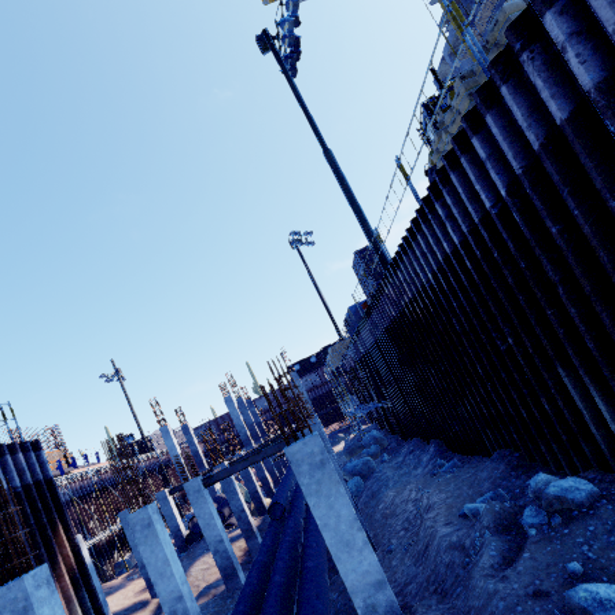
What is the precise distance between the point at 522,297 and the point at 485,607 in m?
4.47

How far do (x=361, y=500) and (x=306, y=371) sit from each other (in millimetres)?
51131

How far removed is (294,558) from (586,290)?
10085 millimetres

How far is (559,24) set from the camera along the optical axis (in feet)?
14.5

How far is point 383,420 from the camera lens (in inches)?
1089

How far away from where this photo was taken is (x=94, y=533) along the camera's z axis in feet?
89.6

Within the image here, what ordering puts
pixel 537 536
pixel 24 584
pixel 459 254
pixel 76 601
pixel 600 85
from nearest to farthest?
pixel 600 85
pixel 537 536
pixel 24 584
pixel 459 254
pixel 76 601

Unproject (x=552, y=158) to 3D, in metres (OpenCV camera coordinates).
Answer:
(2.87, -1.70, 5.19)

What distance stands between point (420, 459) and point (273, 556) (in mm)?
7072

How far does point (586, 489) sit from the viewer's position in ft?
19.5

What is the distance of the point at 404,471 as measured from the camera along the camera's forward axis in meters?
17.2

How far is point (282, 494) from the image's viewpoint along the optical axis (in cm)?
1796

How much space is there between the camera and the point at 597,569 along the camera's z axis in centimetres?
482

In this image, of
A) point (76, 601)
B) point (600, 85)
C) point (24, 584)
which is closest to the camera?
point (600, 85)

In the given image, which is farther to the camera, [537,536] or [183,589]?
[183,589]

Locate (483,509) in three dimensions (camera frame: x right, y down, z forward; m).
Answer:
(3.16, 3.64, 7.44)

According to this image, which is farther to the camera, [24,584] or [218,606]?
[218,606]

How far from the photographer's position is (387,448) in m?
24.4

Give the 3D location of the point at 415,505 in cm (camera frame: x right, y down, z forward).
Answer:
(302, 555, 1165)

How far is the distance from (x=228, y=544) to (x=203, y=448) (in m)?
45.8

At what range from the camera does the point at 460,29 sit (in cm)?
632

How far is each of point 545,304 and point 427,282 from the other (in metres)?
4.29
